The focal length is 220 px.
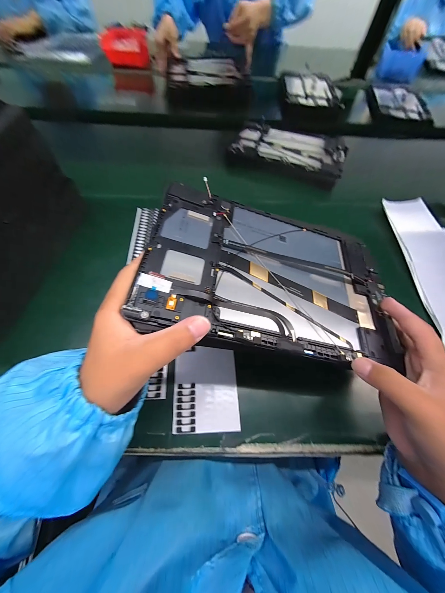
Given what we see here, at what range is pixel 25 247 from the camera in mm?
273

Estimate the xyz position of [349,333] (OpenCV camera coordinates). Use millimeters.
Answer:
(114, 34, 193)

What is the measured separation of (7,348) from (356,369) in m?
0.381

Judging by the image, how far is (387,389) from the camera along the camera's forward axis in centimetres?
15.1

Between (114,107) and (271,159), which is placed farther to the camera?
(114,107)

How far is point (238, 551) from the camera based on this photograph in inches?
6.54

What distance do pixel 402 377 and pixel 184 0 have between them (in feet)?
3.912

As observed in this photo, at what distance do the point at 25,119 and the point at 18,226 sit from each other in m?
0.123

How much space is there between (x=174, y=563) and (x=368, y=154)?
0.857m

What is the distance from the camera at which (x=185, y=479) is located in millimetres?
224

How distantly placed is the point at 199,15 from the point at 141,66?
0.357 m

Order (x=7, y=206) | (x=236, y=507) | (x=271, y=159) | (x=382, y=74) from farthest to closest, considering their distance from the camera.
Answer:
(x=382, y=74), (x=271, y=159), (x=7, y=206), (x=236, y=507)

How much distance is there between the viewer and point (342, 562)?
163mm

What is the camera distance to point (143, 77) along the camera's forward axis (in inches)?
29.47

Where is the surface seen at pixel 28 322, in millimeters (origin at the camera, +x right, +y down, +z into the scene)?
(-259, 35, 288)

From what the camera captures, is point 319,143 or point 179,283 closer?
point 179,283

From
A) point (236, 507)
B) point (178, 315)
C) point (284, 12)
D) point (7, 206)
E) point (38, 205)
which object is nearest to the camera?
point (178, 315)

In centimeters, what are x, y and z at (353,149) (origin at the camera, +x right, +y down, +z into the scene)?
(38.3, -43.0, 62.8)

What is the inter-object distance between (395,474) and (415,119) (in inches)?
33.31

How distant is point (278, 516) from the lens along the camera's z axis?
21.3 centimetres

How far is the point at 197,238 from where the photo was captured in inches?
7.61

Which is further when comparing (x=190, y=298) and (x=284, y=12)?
(x=284, y=12)

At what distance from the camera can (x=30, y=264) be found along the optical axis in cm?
28.2
